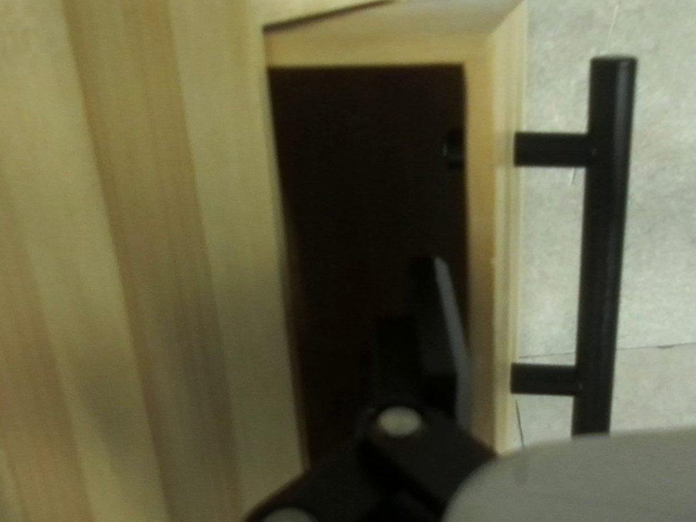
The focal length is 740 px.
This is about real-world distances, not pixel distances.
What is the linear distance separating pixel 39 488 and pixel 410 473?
13.6cm

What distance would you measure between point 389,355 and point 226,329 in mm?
48

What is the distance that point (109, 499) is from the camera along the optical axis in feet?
0.622

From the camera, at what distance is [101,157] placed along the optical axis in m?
0.153

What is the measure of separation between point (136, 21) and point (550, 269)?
0.702 ft

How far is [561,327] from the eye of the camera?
315 millimetres

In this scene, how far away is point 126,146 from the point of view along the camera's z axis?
0.495 ft

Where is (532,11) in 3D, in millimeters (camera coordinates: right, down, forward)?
(69, -93, 273)

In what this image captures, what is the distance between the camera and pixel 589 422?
0.743 ft

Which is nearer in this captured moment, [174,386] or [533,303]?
[174,386]

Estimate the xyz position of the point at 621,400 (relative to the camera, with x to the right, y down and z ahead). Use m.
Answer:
(0.121, 0.062, 0.320)

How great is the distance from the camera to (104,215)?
0.519 ft

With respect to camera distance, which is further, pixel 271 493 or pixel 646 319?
pixel 646 319

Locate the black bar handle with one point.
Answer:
[606, 223]

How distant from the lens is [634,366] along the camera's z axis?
0.313 metres

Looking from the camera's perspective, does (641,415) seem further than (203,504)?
Yes

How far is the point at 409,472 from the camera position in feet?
0.317

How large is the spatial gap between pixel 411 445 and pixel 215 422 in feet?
0.267
